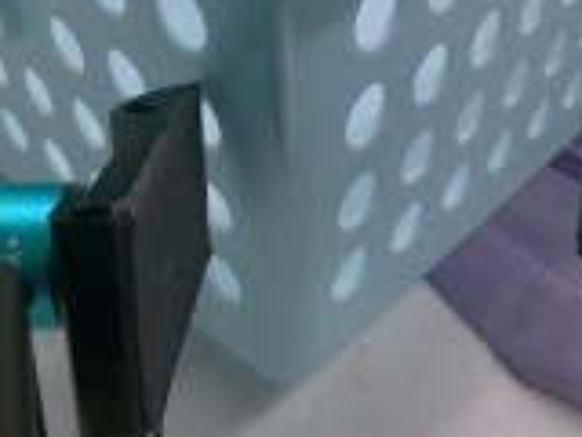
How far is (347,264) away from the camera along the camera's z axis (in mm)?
142

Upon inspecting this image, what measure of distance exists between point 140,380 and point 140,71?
49mm

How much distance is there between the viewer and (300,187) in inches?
4.17

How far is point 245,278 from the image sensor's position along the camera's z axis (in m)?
0.140

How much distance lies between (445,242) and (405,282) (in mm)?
15

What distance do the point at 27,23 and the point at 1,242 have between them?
0.219ft

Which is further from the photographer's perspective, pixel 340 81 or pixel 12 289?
pixel 340 81

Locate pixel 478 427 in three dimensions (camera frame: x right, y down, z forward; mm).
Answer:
(40, 44, 169)

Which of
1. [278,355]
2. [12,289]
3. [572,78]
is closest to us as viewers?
[12,289]

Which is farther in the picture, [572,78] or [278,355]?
[572,78]

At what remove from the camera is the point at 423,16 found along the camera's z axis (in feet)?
0.350

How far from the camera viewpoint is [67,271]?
75 mm

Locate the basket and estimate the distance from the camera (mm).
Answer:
[321,49], 93 mm

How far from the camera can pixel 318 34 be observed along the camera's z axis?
0.091 m

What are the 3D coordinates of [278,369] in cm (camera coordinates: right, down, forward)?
(-0.2, 3.0, 16.2)

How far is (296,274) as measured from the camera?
12.7 cm

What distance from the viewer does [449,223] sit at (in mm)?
177

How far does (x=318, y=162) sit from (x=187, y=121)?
2.1cm
